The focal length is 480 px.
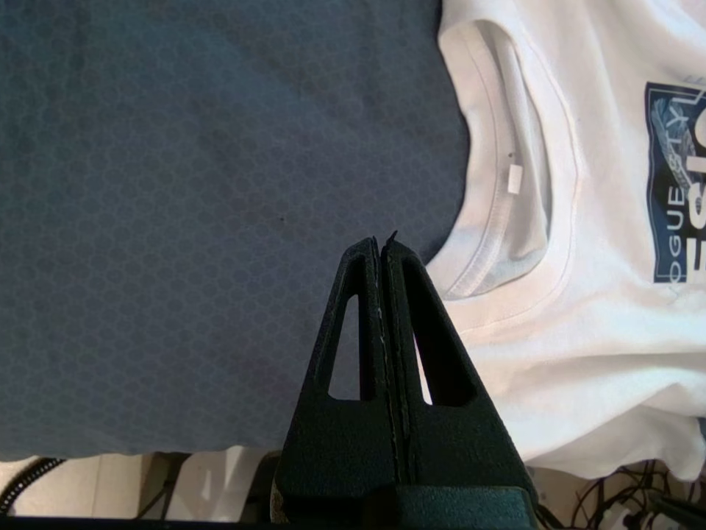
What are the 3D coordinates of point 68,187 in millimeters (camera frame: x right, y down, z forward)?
(-110, -30, 180)

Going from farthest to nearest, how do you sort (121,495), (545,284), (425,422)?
(121,495) > (545,284) > (425,422)

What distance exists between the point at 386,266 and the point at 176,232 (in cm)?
12.3

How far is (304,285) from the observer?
0.747ft

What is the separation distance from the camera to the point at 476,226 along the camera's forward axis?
0.842ft

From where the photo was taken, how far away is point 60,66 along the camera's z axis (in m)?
0.175

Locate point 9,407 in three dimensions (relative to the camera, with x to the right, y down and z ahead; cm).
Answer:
(-14.5, 6.0, 19.4)

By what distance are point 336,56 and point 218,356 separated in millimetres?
150

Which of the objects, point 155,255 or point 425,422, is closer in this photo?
point 425,422

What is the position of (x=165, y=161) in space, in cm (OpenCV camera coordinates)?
(-7.7, -4.2, 19.4)

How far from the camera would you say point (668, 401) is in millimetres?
357

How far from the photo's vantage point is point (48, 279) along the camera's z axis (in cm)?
18.2

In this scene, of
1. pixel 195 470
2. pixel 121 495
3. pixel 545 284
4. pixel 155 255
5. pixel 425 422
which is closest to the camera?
pixel 425 422

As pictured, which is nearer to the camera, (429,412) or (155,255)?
(429,412)

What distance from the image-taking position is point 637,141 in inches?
12.25

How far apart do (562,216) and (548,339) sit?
0.072 meters

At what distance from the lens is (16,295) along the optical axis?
0.179m

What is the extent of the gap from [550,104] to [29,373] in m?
0.289

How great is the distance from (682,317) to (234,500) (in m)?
0.506

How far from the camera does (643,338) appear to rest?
32.1 cm

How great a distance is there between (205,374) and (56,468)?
0.667 meters

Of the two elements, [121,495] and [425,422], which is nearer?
[425,422]

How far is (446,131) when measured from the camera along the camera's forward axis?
251 mm
